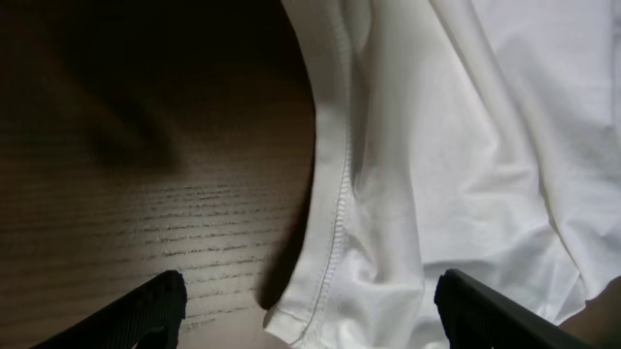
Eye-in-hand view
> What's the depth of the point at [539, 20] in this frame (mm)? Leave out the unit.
177
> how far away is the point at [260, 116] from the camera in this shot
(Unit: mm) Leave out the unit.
138
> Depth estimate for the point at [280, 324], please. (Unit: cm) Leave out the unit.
15.7
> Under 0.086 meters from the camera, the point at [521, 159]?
no
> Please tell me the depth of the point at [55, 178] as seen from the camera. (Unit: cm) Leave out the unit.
11.6
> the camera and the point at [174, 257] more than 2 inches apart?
yes
